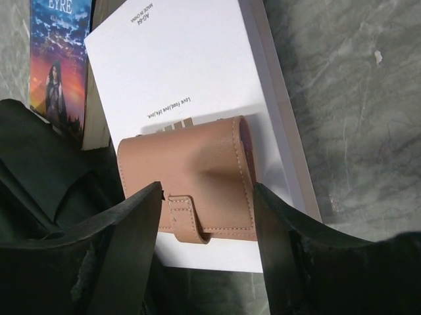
**Which is closer, the white rectangular book at (177,72) or the flat tan leather wallet at (190,167), to the gripper fingertips?
Options: the flat tan leather wallet | the white rectangular book**
the flat tan leather wallet

**What's the lateral misalignment of the cloudy cover at (57,72) relative to the jaws?
Options: left: 17.9 cm | right: 17.9 cm**
left: 17.9 cm

**how far is the cloudy cover at (57,72) in front of gripper along the direction its pointing
Options: 18.2 cm | 9.4 cm | 4.8 cm**
18.2 cm

